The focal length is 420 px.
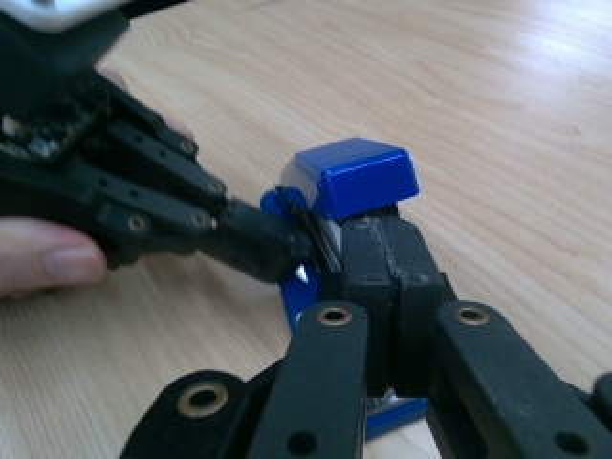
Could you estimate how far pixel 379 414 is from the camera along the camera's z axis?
0.145m

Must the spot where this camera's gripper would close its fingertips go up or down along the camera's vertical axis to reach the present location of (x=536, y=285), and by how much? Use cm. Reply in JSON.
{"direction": "down", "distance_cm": 2.0}

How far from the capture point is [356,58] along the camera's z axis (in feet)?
1.138

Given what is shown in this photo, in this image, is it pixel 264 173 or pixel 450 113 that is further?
pixel 450 113

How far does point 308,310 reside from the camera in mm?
71

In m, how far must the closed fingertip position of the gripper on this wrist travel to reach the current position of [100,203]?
0.094

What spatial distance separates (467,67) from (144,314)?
289 mm

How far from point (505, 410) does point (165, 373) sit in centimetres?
15.9

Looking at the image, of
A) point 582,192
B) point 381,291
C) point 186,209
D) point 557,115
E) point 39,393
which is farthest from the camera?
point 557,115

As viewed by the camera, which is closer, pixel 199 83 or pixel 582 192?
pixel 582 192

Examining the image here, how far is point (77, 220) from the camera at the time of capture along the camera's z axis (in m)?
0.143

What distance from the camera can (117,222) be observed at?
0.144m

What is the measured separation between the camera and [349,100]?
30.4 centimetres

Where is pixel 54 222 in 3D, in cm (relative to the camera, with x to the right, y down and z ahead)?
(-8.2, -0.2, 14.3)

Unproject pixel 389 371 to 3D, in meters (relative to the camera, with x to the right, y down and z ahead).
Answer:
(0.016, 0.028, 0.079)

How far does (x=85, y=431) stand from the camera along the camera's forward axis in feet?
0.549

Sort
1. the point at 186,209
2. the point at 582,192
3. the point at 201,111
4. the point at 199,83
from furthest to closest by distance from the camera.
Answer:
the point at 199,83 > the point at 201,111 > the point at 582,192 > the point at 186,209

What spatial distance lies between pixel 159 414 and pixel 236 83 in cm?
31.8

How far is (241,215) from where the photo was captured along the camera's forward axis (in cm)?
17.0

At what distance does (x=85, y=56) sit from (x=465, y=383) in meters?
0.131

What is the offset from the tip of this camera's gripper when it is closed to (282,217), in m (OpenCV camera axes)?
(-0.031, -0.013, 0.102)

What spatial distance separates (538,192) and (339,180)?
0.513 feet

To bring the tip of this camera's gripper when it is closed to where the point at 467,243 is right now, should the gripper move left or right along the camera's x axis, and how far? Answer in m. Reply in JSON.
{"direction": "right", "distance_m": 0.063}

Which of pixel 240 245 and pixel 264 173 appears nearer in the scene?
pixel 240 245

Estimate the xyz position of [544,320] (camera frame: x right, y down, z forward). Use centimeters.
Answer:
(10.3, 3.9, 17.1)

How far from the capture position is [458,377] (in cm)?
6.0

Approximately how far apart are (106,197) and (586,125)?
279mm
